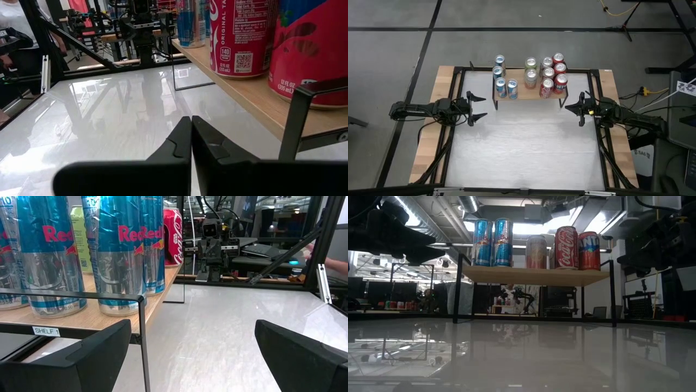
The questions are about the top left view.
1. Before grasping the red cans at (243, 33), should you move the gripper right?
yes
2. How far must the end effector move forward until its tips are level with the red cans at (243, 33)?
91 millimetres
